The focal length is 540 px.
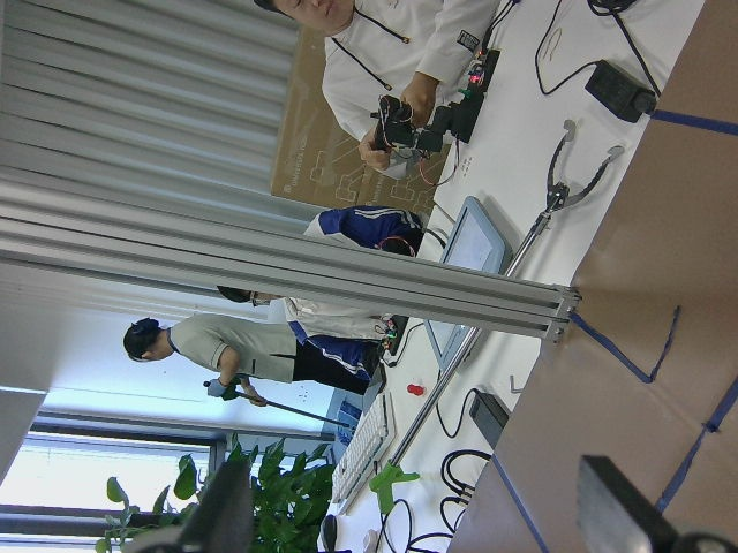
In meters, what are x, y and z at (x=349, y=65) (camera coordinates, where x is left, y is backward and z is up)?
(0.059, -1.483, 0.585)

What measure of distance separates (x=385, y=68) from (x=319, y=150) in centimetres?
150.2

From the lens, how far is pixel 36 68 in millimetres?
2922

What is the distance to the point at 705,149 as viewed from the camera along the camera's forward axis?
0.506 metres

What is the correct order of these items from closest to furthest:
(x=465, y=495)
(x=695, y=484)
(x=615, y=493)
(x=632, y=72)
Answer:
(x=615, y=493)
(x=695, y=484)
(x=632, y=72)
(x=465, y=495)

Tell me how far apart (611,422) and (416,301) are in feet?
0.779

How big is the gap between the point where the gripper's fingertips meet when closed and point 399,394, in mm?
1143

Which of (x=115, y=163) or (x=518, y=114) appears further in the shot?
(x=115, y=163)

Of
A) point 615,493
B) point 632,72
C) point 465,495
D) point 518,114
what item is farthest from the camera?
point 518,114

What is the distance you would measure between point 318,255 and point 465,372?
0.555m

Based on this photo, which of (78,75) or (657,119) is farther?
(78,75)

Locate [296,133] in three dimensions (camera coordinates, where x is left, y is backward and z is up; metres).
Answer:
(0.397, -2.864, 0.767)

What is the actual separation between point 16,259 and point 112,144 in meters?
2.970

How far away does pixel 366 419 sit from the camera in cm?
140.8

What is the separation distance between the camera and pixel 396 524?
1176 mm

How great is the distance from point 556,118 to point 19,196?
75.9cm

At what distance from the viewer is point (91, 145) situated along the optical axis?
3.102 metres

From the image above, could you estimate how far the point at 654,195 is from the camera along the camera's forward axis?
1.821 feet

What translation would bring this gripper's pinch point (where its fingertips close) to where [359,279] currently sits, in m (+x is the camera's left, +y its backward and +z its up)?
(0.024, -0.397, 0.055)

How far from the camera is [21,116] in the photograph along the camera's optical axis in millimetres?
2993

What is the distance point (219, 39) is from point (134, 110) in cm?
63.4

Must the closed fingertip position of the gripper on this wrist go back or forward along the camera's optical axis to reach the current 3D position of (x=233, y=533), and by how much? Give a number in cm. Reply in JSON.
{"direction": "back", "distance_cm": 3.2}

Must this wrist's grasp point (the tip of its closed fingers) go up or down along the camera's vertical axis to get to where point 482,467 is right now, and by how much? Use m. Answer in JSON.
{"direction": "down", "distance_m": 0.243}

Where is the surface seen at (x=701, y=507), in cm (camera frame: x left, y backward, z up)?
(-27.8, -44.8, -19.4)

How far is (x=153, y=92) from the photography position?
306.4cm

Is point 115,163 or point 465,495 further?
point 115,163

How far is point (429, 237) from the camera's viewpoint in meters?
1.284
